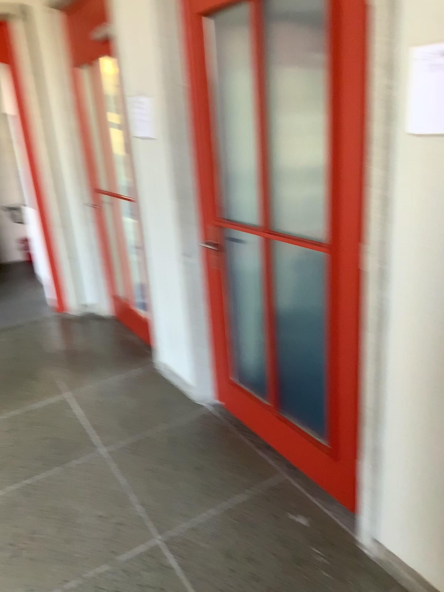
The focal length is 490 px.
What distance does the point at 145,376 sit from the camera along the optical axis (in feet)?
10.3

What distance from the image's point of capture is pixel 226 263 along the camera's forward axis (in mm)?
2629

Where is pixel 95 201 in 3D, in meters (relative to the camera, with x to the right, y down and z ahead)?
(-0.93, -0.65, 3.64)

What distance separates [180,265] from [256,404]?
81cm

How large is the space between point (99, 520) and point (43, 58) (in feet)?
10.5

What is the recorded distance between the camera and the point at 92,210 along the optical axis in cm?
374

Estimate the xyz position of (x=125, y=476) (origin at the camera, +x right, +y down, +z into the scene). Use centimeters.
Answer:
(-45, 87, 230)

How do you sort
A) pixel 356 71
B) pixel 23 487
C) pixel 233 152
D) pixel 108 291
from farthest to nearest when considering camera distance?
1. pixel 108 291
2. pixel 23 487
3. pixel 233 152
4. pixel 356 71

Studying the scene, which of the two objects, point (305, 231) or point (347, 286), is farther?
point (305, 231)

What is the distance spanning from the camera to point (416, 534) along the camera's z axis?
5.25 ft

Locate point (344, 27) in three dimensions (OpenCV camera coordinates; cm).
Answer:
(34, -72, 136)

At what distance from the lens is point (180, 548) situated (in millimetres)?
1904

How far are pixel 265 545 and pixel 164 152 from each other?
5.98 feet

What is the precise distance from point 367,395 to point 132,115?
183 cm

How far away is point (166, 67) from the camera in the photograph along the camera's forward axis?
227cm

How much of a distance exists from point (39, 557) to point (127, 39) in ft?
7.69

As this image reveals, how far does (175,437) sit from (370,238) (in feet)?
5.23

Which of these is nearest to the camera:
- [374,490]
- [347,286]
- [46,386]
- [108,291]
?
[347,286]

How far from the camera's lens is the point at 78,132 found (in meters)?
3.66

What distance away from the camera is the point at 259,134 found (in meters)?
1.91

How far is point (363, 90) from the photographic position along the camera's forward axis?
4.35 feet
